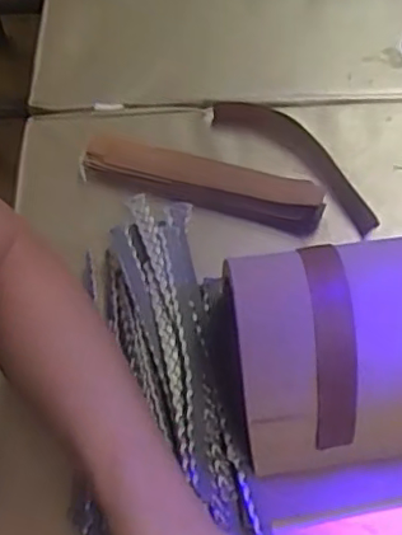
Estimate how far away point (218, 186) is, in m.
0.511
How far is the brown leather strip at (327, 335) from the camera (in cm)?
38.2
